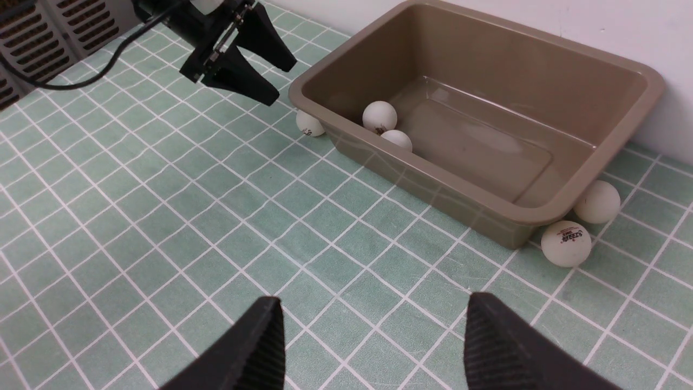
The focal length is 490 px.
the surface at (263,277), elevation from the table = 0 cm.
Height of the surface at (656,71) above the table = 9 cm.
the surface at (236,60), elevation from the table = 13 cm.
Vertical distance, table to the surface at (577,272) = 0 cm.
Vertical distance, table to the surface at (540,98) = 3 cm.
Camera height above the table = 39 cm.
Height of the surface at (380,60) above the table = 5 cm.
